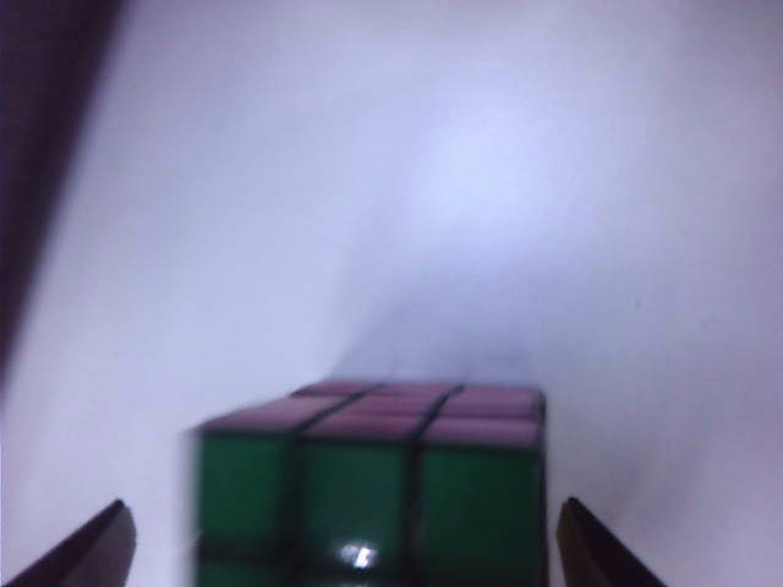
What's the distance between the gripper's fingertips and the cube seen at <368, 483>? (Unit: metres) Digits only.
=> 0.018
